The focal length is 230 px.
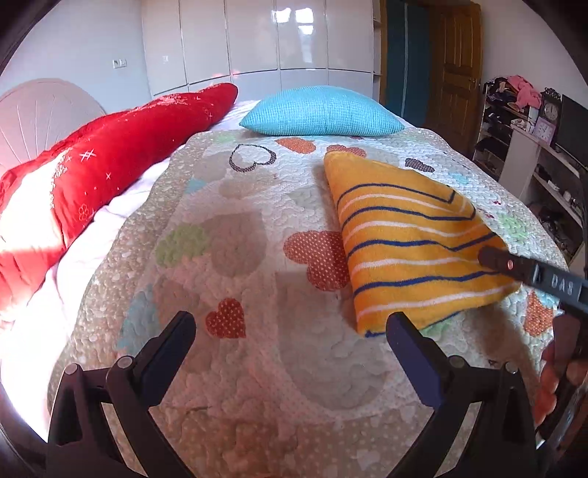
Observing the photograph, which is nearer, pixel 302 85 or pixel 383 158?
pixel 383 158

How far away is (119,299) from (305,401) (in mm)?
239

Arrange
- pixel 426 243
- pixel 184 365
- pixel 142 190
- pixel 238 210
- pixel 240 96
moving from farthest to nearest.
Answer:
pixel 240 96 > pixel 142 190 > pixel 238 210 > pixel 426 243 > pixel 184 365

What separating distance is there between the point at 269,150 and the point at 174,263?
34.1 cm

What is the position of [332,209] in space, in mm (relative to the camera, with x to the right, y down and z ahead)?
(60, -53, 318)

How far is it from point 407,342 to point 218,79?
2261mm

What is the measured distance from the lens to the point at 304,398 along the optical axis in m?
0.146

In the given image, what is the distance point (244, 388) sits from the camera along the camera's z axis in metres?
0.153

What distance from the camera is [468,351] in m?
0.150

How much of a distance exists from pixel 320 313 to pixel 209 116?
808mm

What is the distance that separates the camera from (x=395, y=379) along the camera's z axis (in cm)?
14.8

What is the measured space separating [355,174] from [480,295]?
20.4 cm

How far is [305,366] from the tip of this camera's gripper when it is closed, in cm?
7.5

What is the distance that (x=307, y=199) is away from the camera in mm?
338

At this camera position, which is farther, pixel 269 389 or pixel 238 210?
pixel 238 210

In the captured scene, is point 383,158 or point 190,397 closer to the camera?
point 190,397

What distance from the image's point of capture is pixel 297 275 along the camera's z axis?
0.780 ft

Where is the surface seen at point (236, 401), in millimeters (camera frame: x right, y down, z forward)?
(-43, 123, 144)

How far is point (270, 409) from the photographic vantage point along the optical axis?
0.140 m

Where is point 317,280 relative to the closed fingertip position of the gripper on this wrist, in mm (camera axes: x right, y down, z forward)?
(27, 1, 100)

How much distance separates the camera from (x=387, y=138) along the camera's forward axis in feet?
1.843

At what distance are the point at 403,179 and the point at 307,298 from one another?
0.194 meters

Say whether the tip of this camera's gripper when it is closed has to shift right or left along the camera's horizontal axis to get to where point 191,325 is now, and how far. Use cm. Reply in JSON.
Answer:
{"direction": "left", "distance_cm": 4.8}

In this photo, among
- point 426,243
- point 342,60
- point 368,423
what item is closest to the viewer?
point 368,423

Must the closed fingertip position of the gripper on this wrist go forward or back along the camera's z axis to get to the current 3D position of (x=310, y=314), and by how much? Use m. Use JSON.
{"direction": "forward", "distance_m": 0.072}

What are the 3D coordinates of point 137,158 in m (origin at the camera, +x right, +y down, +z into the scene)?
(-0.383, -0.218, 0.436)

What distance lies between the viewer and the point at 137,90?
134.1 cm
